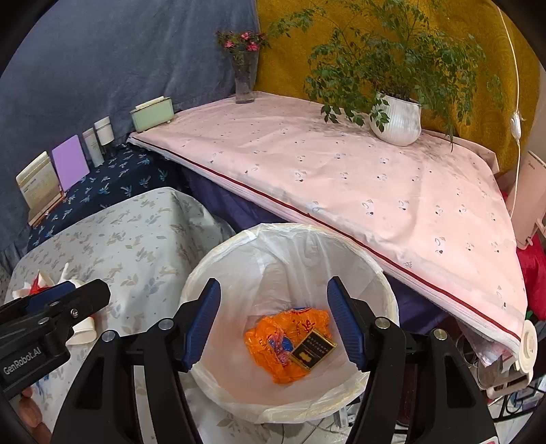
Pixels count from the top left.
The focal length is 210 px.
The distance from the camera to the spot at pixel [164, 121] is 741 millimeters.
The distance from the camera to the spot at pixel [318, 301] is 373 millimeters.
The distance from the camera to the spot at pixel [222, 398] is 140 millimeters.
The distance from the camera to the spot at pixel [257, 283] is 346 millimeters.
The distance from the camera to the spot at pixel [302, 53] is 690 millimeters.
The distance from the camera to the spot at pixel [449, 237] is 239 millimeters.
